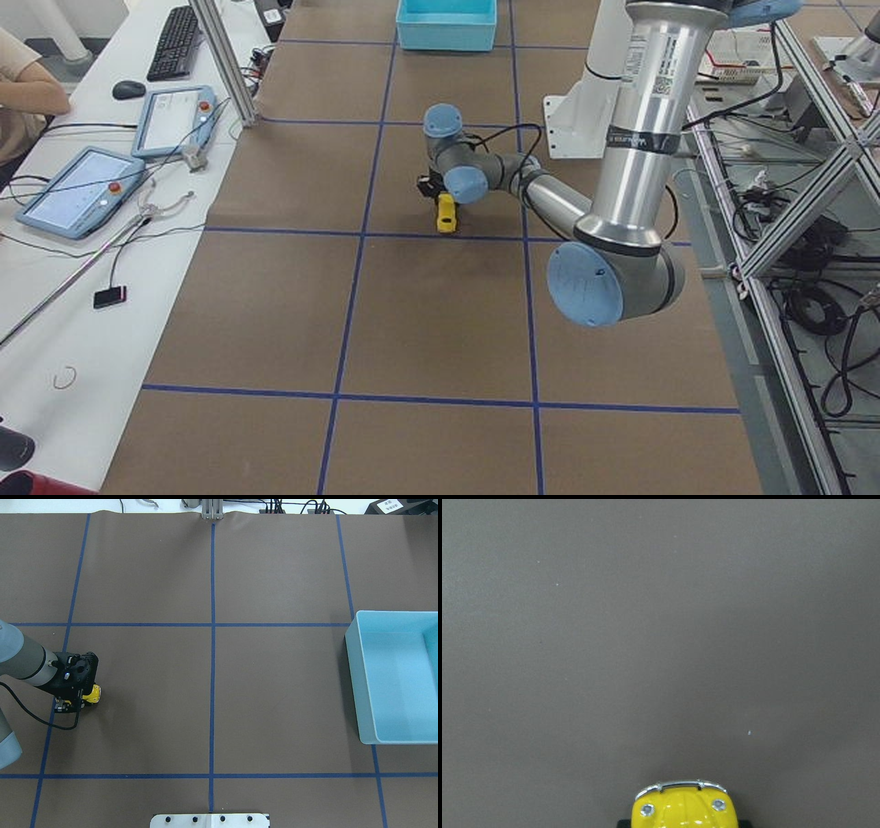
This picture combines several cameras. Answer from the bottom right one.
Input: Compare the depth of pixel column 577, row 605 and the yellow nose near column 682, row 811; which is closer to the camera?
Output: the yellow nose near column 682, row 811
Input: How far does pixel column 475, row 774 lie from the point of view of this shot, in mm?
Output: 168 mm
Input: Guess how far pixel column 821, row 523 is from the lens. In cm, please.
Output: 19.1 cm
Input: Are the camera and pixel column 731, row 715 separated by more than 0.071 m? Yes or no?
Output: yes
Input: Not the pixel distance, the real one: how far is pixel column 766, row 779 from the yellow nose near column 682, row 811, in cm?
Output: 6.0 cm
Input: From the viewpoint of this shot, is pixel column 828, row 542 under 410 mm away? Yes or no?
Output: yes
